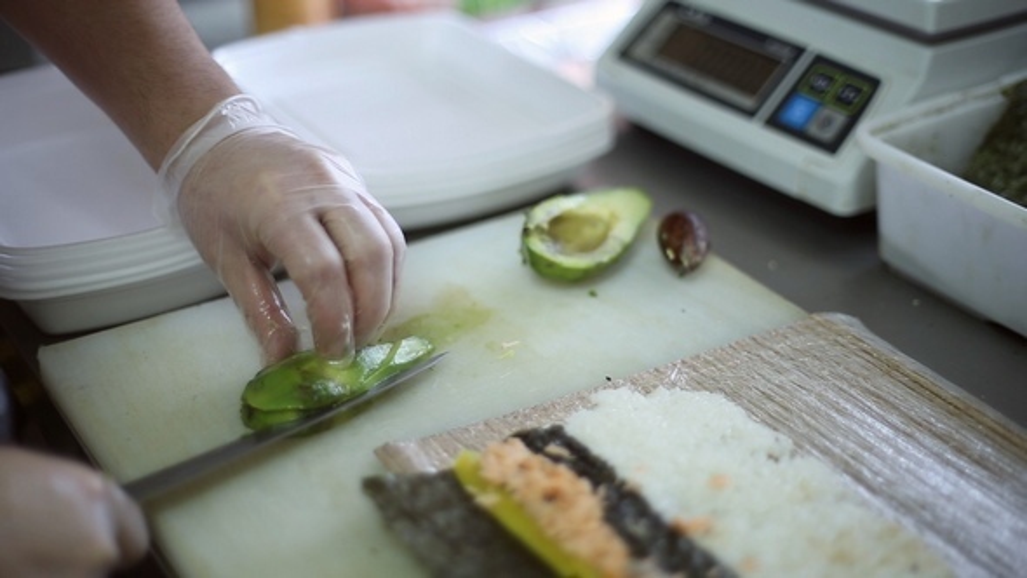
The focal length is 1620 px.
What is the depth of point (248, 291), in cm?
91.0
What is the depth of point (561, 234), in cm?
103.6
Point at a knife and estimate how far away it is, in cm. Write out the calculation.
Pixel: (255, 441)
Edge pixels: (129, 493), (443, 354)
Span in the image = sqrt((443 - 129)**2 + (493 - 354)**2) = 343 px
Actual span ~ 17.4 cm
Depth = focal length * actual span / span in the image = 1620 * 17.4 / 343 = 82.2 cm
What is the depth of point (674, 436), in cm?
83.8
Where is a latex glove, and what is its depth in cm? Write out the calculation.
Pixel: (286, 225)
Edge pixels: (195, 124), (376, 329)
Span in the image = sqrt((376 - 195)**2 + (329 - 124)**2) = 273 px
Actual span ~ 15.3 cm
Depth = focal length * actual span / span in the image = 1620 * 15.3 / 273 = 90.8 cm
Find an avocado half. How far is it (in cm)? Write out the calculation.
Pixel: (582, 232)
Edge pixels: (524, 255), (651, 202)
Span in the image = sqrt((651 - 524)**2 + (255 - 202)**2) = 138 px
Actual span ~ 8.7 cm
Depth = focal length * actual span / span in the image = 1620 * 8.7 / 138 = 102.1 cm
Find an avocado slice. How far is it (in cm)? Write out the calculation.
Pixel: (322, 380)
Edge pixels: (242, 408), (432, 345)
Span in the image = sqrt((432 - 242)**2 + (408 - 345)**2) = 200 px
Actual span ~ 10.8 cm
Depth = focal length * actual span / span in the image = 1620 * 10.8 / 200 = 87.5 cm
